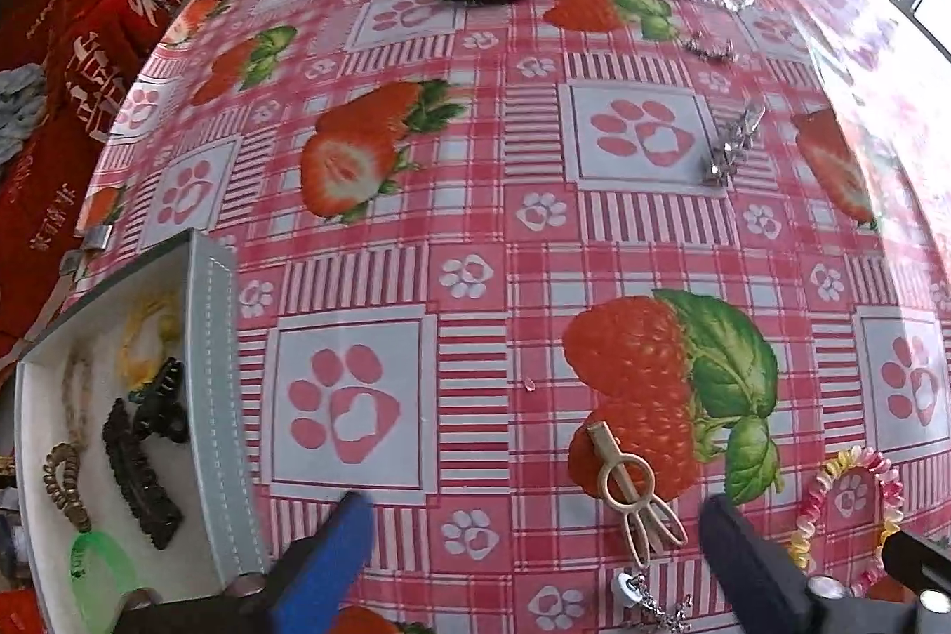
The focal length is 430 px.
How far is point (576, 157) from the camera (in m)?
0.170
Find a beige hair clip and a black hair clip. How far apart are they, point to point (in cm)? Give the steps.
Beige hair clip: at (644, 509), depth ~ 14.4 cm
Black hair clip: at (161, 392), depth ~ 13.8 cm
Gap across the image ~ 20.6 cm
Depth gap = 14.4 - 13.8 = 0.6 cm
Total distance = sqrt(gap across the image**2 + depth gap**2) = sqrt(20.6**2 + 0.6**2) = 20.6 cm
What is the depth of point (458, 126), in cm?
17.4
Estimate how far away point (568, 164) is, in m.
0.170
